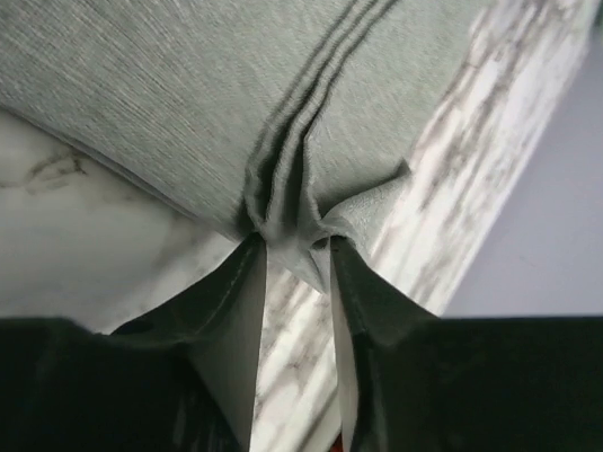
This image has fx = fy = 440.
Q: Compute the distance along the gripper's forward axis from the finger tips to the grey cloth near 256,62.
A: 0.031m
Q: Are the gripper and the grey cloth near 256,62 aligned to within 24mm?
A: No
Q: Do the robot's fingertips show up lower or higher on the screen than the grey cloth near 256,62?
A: Lower
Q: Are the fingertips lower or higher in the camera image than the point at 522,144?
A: Lower
